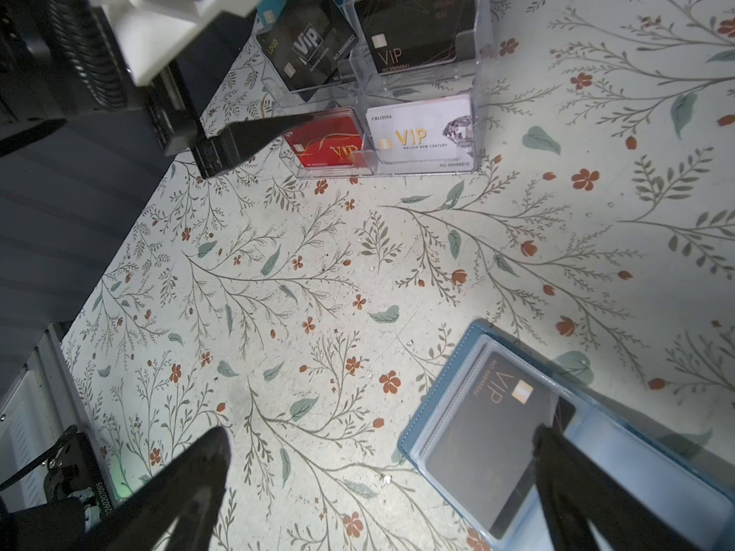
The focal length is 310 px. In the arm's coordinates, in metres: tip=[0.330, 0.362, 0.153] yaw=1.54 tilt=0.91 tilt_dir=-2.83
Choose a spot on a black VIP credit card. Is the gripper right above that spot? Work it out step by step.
Black VIP credit card: at (480, 462)
Spot straight below the gripper: (458, 417)
Offset right in the image ≈ 0.012 m
Offset up in the image ≈ -0.024 m
Image right, in the arm's axes = (cos(yaw), sin(yaw)) = (cos(1.54), sin(1.54)) = (0.031, 1.000)
Image up, in the arm's axes = (-sin(yaw), cos(yaw)) = (-1.000, 0.031)
Move = offset right × image right + offset up × image up = 0.012 × (0.031, 1.000) + (-0.024) × (-1.000, 0.031) = (0.024, 0.011) m
Goal = tip + move = (0.330, 0.362) + (0.024, 0.011) = (0.354, 0.373) m
Length of the move = √(0.024² + 0.011²) = 0.026 m
Lined up (within 0.02 m)? 0.026 ≥ 0.02, so no
